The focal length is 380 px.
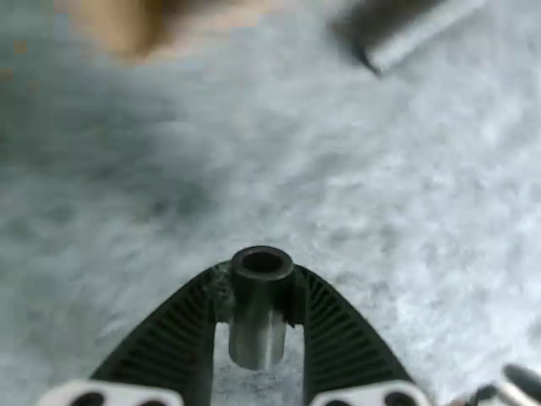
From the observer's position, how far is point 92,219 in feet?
0.544

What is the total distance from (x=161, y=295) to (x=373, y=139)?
0.119 metres

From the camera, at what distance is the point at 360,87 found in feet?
0.452

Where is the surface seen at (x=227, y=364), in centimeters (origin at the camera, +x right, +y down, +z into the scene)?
(-2.7, 8.3, 19.8)

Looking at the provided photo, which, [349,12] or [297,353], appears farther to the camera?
[297,353]

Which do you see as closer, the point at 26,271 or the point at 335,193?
the point at 335,193

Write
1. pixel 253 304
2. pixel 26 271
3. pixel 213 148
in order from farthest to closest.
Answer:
pixel 26 271
pixel 213 148
pixel 253 304

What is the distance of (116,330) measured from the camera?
0.192 metres

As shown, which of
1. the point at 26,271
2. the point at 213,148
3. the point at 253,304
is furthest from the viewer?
the point at 26,271

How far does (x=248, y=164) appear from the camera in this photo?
0.151 metres

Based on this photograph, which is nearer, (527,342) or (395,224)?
(395,224)

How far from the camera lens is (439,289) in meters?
0.178

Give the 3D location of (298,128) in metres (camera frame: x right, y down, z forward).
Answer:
(0.007, -0.028, 0.145)

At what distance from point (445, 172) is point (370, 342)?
0.290ft

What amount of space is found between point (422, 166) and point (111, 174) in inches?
4.93

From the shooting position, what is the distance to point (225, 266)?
0.121 m

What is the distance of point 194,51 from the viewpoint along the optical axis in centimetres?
13.5

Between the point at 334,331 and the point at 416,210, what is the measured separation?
82 millimetres

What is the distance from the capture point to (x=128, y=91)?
142 mm

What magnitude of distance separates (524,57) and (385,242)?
8.5 cm

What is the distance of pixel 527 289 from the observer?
17.8 cm

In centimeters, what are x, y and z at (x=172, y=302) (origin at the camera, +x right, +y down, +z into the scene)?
(-2.9, 2.6, 10.2)

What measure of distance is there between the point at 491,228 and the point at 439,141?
0.048 metres
